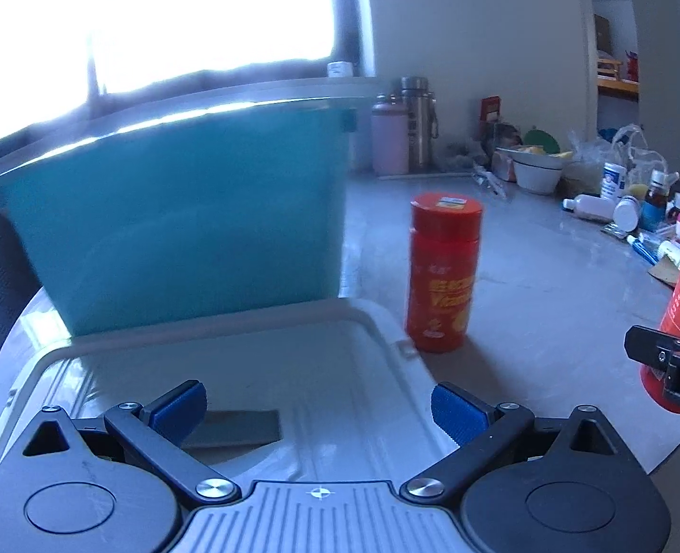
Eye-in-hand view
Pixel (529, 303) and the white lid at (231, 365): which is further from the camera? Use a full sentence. Of pixel (529, 303) and the white lid at (231, 365), the one farther from the camera is pixel (529, 303).
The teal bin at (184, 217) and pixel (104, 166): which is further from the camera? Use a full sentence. Of the teal bin at (184, 217) and pixel (104, 166), the one farther from the camera is the teal bin at (184, 217).
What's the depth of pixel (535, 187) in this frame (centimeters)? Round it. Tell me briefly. Along the camera's viewing axis, pixel (535, 187) is 66 cm out.
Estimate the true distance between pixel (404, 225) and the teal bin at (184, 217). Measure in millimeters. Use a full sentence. As the crow flies, pixel (404, 225) to the teal bin at (184, 217) is 329 mm.
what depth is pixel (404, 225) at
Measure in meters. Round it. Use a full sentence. From where the picture was taken, pixel (404, 225) is about 0.49 m away.
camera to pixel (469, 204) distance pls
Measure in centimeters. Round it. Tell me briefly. Measured from the camera, pixel (469, 204) is 22 cm away.
